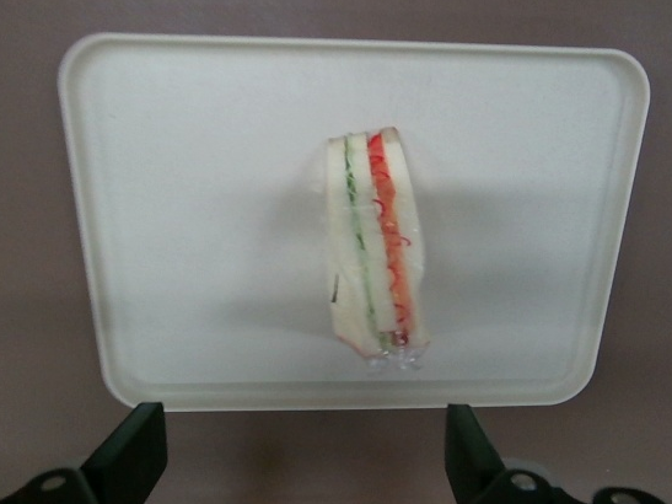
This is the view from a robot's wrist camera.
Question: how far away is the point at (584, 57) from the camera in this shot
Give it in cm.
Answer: It's about 30.7 centimeters away.

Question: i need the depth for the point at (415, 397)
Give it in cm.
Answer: The depth is 37.9 centimeters.

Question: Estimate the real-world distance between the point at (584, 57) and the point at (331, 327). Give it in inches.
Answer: Looks like 10.0 inches.

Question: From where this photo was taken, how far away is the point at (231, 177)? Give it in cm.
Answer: It's roughly 32.3 centimeters from the lens.

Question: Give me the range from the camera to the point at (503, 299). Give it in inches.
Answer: 14.0 inches from the camera.

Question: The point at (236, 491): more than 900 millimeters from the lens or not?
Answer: No.

